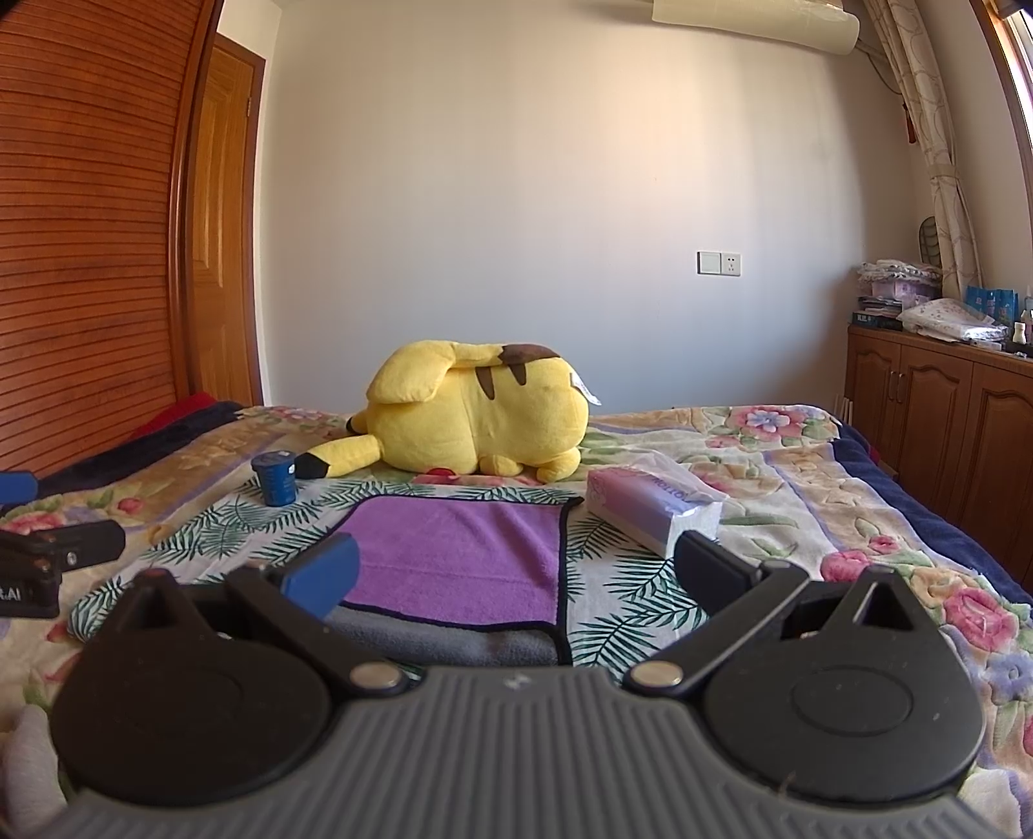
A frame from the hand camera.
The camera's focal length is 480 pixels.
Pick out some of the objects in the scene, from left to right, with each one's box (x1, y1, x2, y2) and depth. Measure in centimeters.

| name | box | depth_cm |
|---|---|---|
| floral blanket | [0, 406, 1033, 836] | 62.8 |
| leaf print cloth | [68, 478, 580, 640] | 48.6 |
| wooden door | [188, 35, 264, 405] | 162.3 |
| blue cup | [251, 450, 297, 507] | 58.3 |
| yellow plush toy | [296, 341, 598, 482] | 76.2 |
| purple cloth | [340, 496, 566, 631] | 47.1 |
| tissue pack | [586, 453, 727, 559] | 49.0 |
| white wall socket | [721, 252, 741, 276] | 156.0 |
| wooden door | [846, 334, 901, 467] | 136.9 |

